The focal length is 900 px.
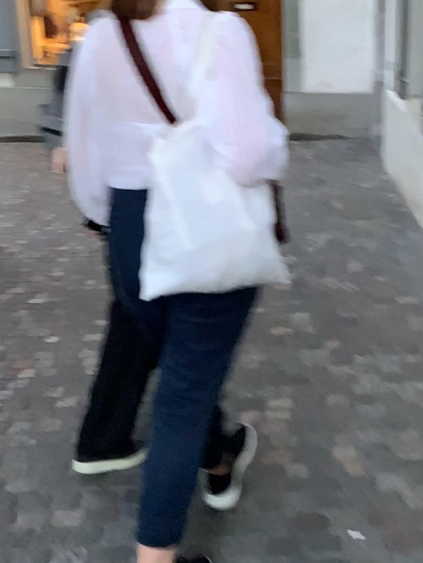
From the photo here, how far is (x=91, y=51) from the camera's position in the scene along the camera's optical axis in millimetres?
1979

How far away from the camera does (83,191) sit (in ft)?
6.92

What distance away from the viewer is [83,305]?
15.3 ft

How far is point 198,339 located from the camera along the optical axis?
2.04 m

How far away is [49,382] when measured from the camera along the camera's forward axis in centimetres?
375

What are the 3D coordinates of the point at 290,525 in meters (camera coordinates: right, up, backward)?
(0.22, -0.67, -2.59)

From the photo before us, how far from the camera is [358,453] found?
2945 mm

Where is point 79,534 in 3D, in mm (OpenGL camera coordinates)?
(-371, -707, -2660)

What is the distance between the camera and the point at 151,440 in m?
2.17

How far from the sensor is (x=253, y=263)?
5.99 feet

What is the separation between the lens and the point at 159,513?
2.17m

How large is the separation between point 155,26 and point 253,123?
30 centimetres

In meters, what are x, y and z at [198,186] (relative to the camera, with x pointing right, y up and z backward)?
(-0.03, 0.19, -1.78)
